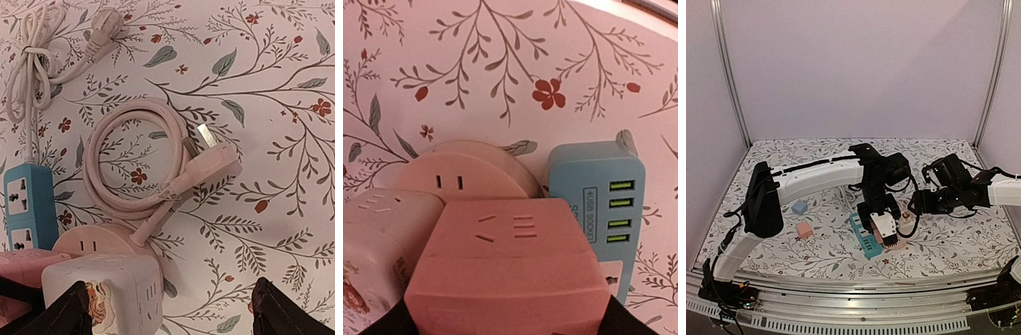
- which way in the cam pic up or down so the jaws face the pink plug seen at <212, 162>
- Up.
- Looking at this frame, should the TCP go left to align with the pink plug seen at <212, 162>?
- No.
